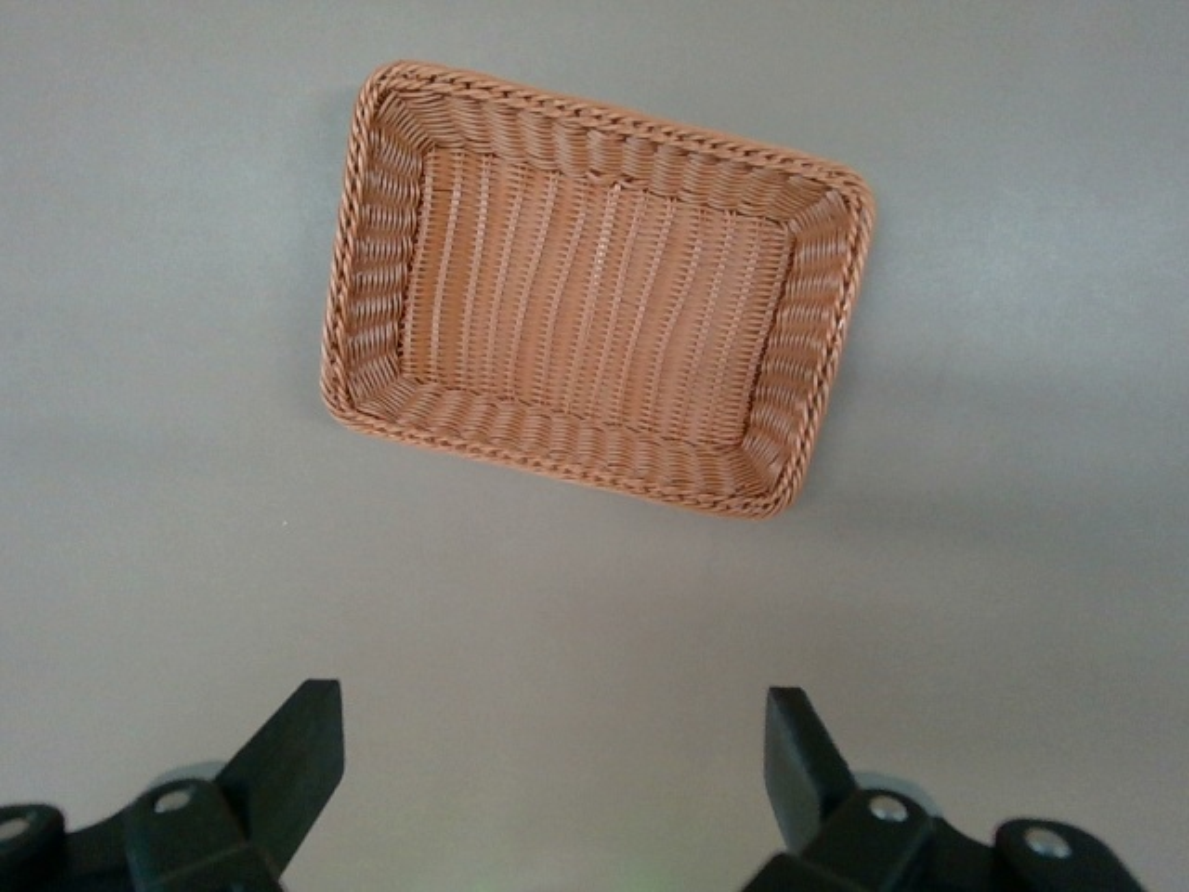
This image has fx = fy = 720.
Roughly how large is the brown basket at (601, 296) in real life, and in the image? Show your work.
True size ≈ 34.2 cm
Opposite edges: (339, 233), (839, 355)
Size in the image = √((839 - 339)² + (355 - 233)²) = 515 px
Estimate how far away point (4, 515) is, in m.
0.588
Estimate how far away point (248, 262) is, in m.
0.541
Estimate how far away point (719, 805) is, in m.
0.637
